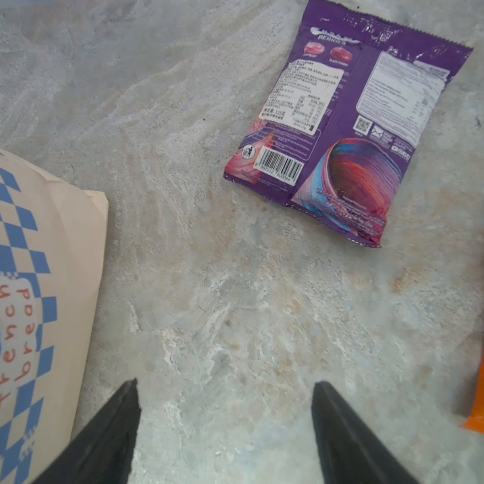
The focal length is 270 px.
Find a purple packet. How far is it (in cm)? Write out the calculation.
Position in the image: (345, 125)
Edge pixels: (300, 210), (389, 22)
Apparent size = √((389 - 300)² + (210 - 22)²) = 208 px
Real size ≈ 17.0 cm
Distance from the camera = focal length · real size / apparent size = 270 · 17.0 / 208 = 22.1 cm
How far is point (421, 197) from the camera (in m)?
0.22
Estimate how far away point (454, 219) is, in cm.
21.3
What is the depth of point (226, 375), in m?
0.21
